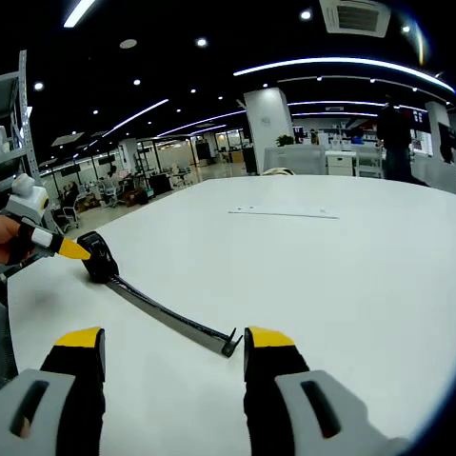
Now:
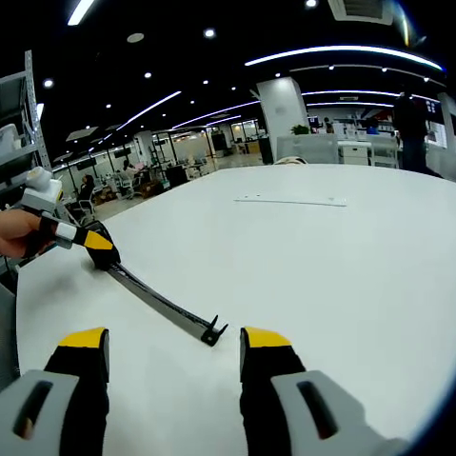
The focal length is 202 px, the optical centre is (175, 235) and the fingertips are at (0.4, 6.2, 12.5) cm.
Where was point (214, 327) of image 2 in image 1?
[232, 339]
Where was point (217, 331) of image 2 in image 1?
[233, 343]
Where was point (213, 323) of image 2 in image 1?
[231, 336]
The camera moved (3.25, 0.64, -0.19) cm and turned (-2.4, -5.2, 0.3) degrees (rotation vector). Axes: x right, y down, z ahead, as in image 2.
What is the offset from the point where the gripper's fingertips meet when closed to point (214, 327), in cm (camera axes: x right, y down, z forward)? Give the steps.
Match in image 1: (232, 339)
Lens distortion: too large to triangulate
Depth: about 18.0 cm
Right of the camera: about 3.8 cm
Down from the camera: about 9.0 cm
From the fingertips = (right, down, depth) - fingertips = (3.8, 9.0, 18.0) - (0.4, 6.2, 12.5) = (3.4, 2.8, 5.5) cm
Between the fingers? no
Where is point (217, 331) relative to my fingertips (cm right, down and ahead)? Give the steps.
Match in image 1: (233, 343)
Lens distortion: too large to triangulate
Depth: about 16.5 cm
Right of the camera: about 3.8 cm
Down from the camera: about 8.7 cm
From the fingertips = (right, down, depth) - fingertips = (3.8, 8.7, 16.5) - (0.4, 6.2, 12.5) = (3.4, 2.5, 4.0) cm
Between the fingers? no
